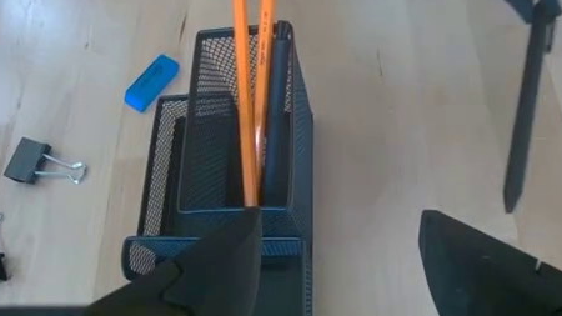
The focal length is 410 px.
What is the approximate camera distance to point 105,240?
29.5 centimetres

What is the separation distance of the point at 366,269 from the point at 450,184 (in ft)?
0.27

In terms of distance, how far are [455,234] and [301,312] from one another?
168 mm

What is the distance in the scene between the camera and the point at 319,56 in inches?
12.91

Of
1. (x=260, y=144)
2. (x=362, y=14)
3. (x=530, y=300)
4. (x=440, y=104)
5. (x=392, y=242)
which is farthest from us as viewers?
(x=362, y=14)

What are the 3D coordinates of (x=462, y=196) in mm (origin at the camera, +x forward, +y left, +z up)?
(265, -123, -26)

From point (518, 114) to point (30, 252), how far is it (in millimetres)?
365

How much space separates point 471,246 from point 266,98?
0.529 ft

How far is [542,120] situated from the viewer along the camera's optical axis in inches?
10.87

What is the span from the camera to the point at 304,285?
235 mm

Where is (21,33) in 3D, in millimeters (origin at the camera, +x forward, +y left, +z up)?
(392, 240, 116)

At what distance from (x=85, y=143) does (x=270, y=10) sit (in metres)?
0.20

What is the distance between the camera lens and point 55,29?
38.7cm

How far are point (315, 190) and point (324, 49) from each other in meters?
0.12

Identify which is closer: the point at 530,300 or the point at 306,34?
the point at 530,300

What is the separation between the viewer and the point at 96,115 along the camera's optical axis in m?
0.34

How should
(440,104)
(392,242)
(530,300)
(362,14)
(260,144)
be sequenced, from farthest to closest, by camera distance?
(362,14) → (440,104) → (392,242) → (260,144) → (530,300)

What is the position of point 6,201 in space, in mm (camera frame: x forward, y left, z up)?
(321, 210, -34)

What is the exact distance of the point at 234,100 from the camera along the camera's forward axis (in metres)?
0.25

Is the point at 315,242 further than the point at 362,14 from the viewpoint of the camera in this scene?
No

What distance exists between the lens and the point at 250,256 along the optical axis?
0.10 meters

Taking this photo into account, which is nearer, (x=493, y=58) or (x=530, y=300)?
(x=530, y=300)

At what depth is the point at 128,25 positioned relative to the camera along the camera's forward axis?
374 millimetres
